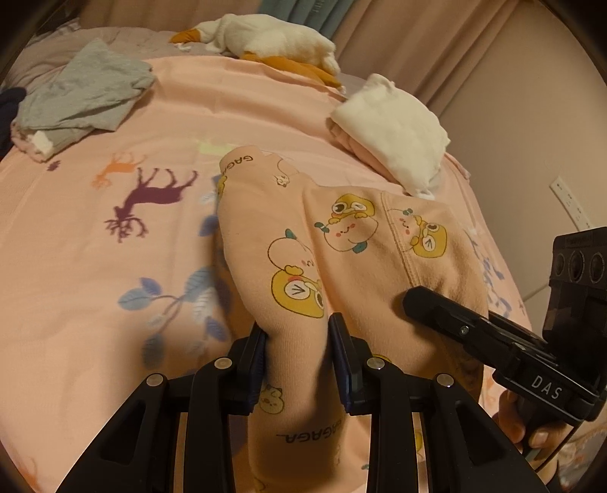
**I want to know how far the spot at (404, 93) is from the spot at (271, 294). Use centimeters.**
57.4 cm.

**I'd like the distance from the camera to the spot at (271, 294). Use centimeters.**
10.7 cm.

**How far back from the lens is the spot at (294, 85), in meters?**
0.405 m.

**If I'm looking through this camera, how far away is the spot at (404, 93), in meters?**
0.414 m.

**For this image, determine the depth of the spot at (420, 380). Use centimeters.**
7.2 cm.

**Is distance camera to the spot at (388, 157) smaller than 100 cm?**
Yes.

